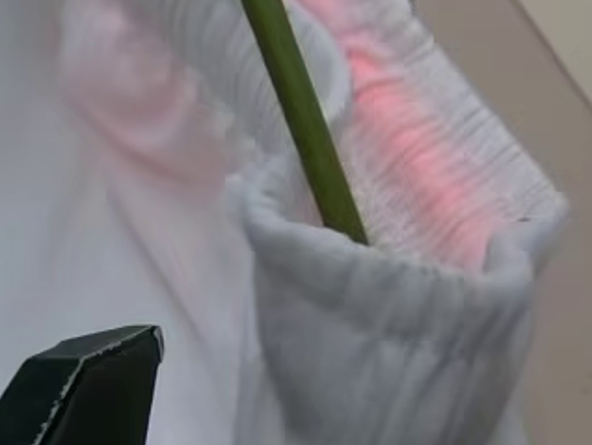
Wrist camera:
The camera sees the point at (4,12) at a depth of 251 millimetres.
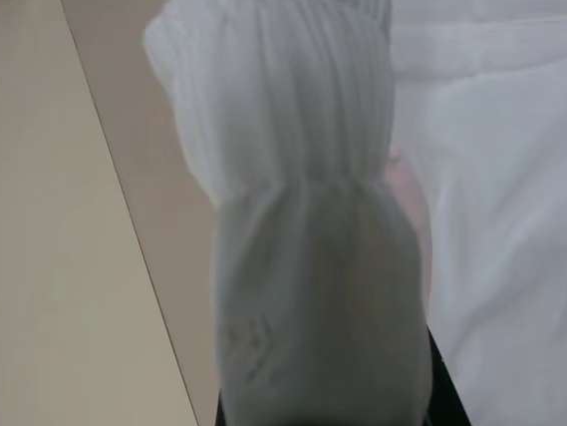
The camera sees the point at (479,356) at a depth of 182 millimetres.
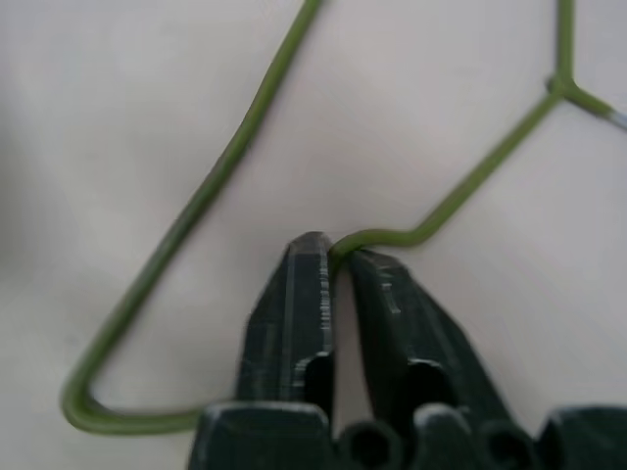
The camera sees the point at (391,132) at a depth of 114 millimetres.
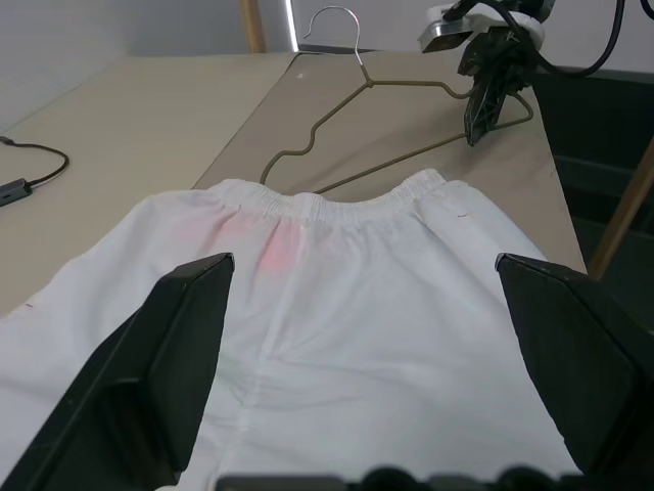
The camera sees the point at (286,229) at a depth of 356 millimetres.
